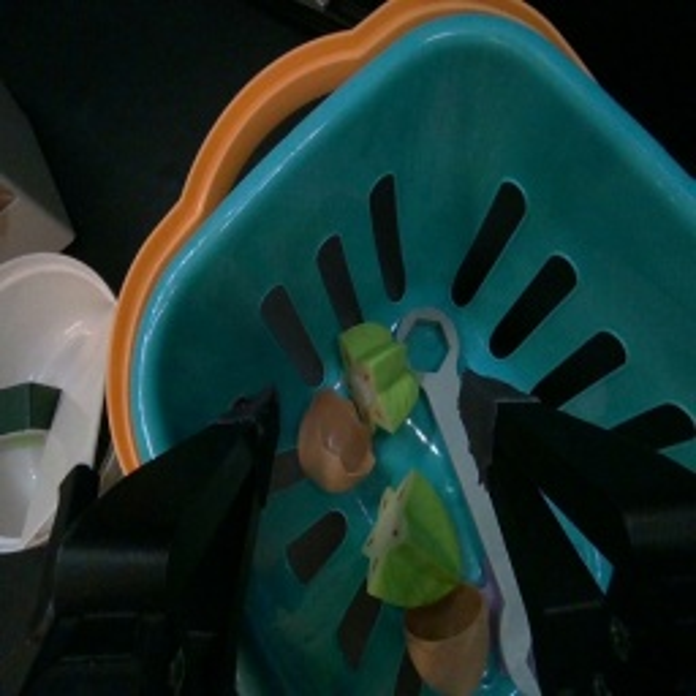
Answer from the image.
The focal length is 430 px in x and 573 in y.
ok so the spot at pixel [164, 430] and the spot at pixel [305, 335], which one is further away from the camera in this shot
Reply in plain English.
The spot at pixel [305, 335] is further.
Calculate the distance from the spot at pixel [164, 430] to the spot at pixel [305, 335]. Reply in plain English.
Looks like 88 mm.
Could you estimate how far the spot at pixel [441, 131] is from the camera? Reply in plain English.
Close to 169 mm.
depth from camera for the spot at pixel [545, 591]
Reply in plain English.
I'd say 103 mm.
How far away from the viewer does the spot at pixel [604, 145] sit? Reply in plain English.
Approximately 138 mm.
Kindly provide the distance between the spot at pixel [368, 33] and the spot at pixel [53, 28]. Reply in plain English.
Best guess: 312 mm.
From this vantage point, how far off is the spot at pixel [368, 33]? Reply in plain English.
150 mm or so.
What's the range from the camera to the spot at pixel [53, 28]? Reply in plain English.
Somewhere near 327 mm.
